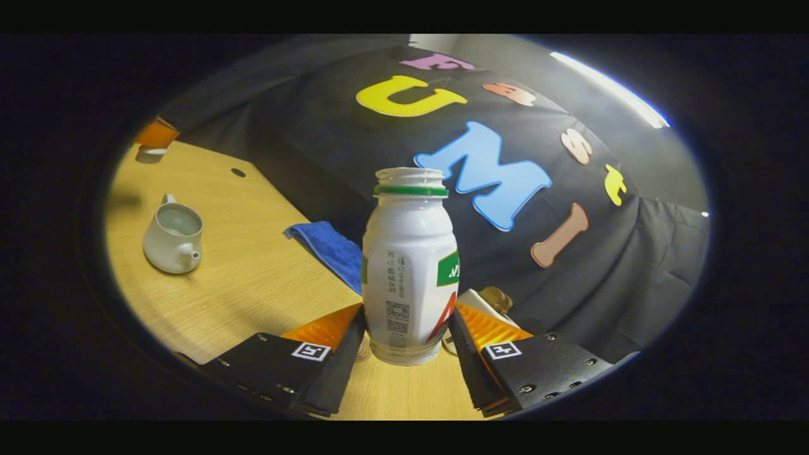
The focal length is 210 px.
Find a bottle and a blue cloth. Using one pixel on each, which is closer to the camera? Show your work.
Bottle: pixel (411, 266), depth ≈ 9.7 cm
Blue cloth: pixel (335, 250), depth ≈ 40.8 cm
Compare the depths: 9.7 < 40.8
Closer to the camera: bottle
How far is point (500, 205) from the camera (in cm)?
51.1
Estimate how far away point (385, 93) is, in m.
0.48
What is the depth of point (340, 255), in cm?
40.5
